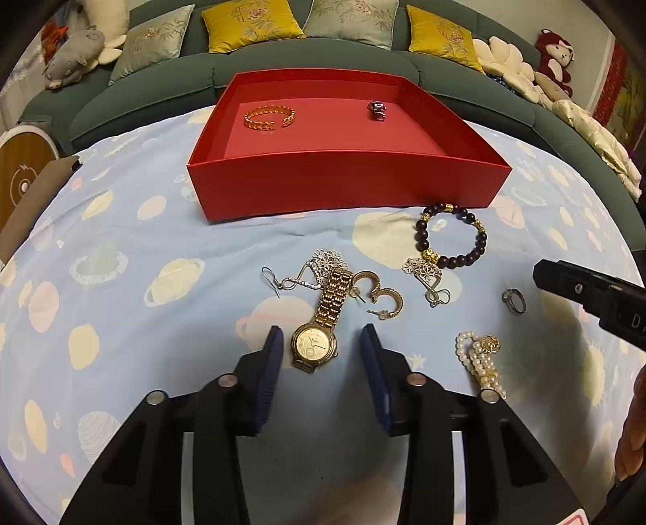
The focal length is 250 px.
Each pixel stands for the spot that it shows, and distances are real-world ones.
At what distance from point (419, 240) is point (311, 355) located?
106mm

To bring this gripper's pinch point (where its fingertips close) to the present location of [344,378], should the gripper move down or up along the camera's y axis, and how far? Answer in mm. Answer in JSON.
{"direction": "down", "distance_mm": 19}

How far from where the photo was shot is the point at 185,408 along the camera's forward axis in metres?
0.07

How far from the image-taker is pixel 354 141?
0.23 metres

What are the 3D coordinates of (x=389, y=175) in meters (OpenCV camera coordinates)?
(0.042, -0.063, 0.152)

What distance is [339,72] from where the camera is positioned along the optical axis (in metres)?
0.26

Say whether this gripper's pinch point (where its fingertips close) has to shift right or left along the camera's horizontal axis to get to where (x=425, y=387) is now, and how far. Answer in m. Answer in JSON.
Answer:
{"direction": "right", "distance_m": 0.034}

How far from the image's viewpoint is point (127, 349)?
11.1 cm

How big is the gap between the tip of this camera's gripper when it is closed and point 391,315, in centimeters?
3.9

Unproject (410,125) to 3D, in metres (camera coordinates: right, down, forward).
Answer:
(0.111, -0.189, 0.270)

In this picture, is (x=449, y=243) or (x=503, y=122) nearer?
(x=449, y=243)

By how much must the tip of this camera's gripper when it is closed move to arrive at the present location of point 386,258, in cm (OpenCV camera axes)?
(4.0, -4.3, 2.7)

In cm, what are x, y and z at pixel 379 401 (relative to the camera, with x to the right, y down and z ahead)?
(1.9, 4.6, 7.8)

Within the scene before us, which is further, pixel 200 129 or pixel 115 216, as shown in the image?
pixel 200 129

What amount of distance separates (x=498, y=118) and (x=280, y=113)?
3.377 feet

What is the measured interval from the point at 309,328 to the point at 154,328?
0.304 feet

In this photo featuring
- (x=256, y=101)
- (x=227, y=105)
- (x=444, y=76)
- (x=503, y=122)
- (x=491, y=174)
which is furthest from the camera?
(x=503, y=122)

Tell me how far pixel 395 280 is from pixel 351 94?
300 mm

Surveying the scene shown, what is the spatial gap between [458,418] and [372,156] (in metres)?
0.14

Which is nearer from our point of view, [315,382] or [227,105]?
[315,382]

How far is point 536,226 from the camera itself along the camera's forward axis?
0.20 meters

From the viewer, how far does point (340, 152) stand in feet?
0.43

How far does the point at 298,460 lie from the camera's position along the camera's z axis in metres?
0.09

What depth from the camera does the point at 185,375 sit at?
0.360 ft

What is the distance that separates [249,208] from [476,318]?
0.542 ft

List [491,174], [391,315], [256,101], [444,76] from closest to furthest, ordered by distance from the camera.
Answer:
1. [391,315]
2. [491,174]
3. [256,101]
4. [444,76]

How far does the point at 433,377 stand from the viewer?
118 millimetres
